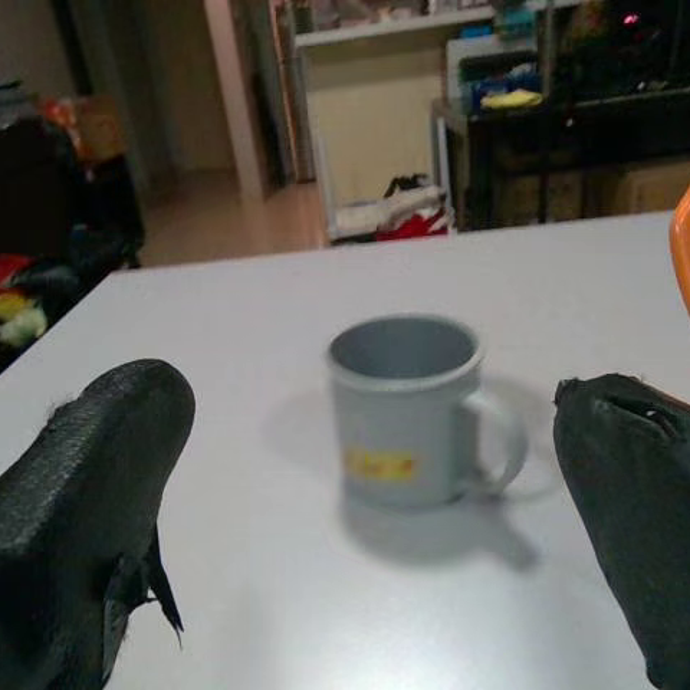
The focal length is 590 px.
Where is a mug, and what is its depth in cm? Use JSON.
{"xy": [410, 398], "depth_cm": 27.4}
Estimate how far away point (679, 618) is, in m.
0.070
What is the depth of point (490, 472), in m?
0.314
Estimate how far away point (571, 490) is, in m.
0.095
